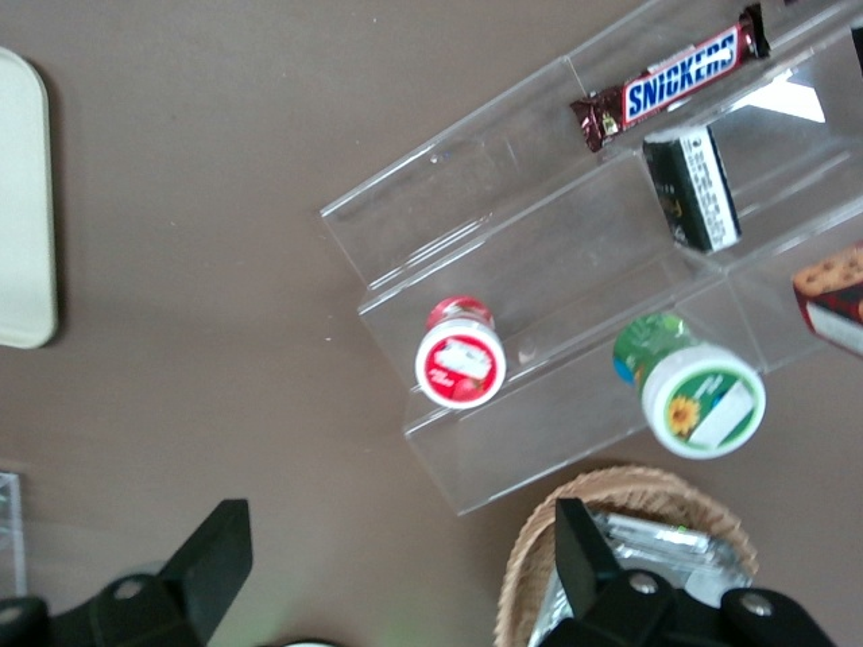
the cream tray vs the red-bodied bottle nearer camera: the red-bodied bottle
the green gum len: 3.6 inches
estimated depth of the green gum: 10.0 inches
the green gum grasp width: 2.0 inches
